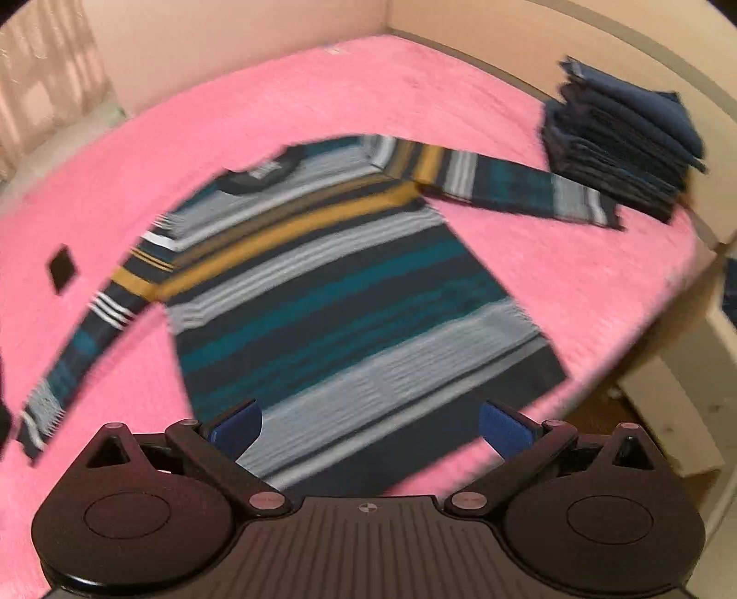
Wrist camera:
Locate the sweater with one point. (Use "NOT_FOUND" if it's out of view.)
(350, 285)
What's farther from the viewpoint: pixel (300, 210) or pixel (427, 119)? Answer in a sentence.
Of pixel (300, 210) and pixel (427, 119), the more distant from the viewpoint is pixel (427, 119).
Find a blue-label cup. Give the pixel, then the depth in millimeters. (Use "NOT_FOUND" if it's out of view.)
NOT_FOUND
Determine whether pixel (290, 408) is located at a distance greater than 300 mm from the camera. Write 1 for yes and 0 for no.
1
